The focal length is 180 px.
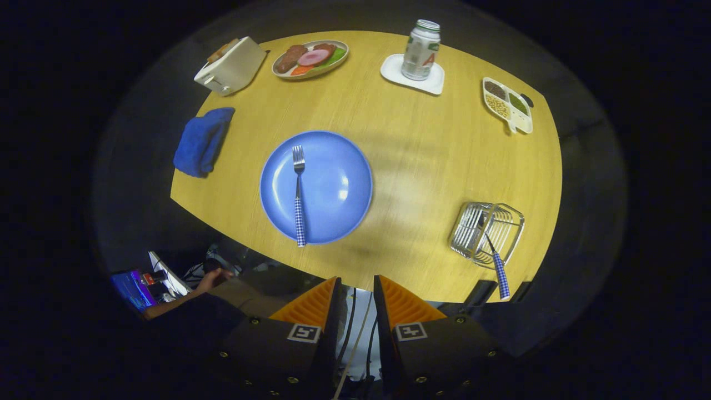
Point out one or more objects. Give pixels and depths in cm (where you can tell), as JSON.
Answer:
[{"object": "table", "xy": [422, 167], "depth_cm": 29.9}, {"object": "holder", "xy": [490, 229]}, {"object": "blue plate", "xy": [339, 189], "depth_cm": 30.2}, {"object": "white coaster", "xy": [412, 80], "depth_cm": 28.5}]

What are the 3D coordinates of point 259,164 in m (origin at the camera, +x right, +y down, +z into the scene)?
(-0.207, -0.091, 0.318)

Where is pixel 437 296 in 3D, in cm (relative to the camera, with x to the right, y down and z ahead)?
(16.0, 22.1, 29.6)

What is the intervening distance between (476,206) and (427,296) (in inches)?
8.82

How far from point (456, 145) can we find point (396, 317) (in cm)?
33.5

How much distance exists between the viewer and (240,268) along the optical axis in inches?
27.14

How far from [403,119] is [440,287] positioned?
386mm

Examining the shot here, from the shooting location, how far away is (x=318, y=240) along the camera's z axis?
0.951ft

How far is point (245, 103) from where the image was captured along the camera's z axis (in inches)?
12.58

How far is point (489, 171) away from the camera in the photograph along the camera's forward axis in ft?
0.936

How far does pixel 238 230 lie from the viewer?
32.6 cm

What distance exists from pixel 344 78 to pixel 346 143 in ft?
0.676

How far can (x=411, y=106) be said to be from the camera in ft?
0.969

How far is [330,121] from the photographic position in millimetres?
308

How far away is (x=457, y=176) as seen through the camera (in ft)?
0.964
